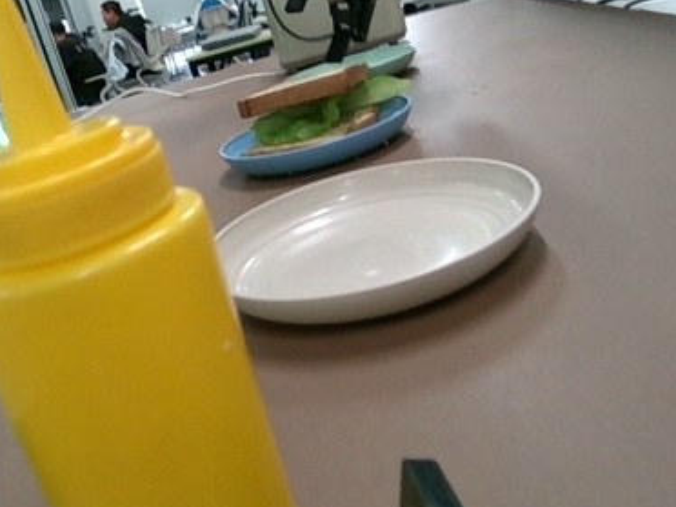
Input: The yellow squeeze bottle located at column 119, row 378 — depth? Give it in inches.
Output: ~5.0 inches.
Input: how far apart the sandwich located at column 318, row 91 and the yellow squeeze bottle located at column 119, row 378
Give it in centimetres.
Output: ~59.0 centimetres.
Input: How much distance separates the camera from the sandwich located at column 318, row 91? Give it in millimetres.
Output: ~689 millimetres.
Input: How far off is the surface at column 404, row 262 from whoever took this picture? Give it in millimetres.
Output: ~398 millimetres.
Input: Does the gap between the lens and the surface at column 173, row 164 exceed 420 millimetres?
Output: Yes.
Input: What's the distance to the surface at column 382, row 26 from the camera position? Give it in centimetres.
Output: ~130.3 centimetres.
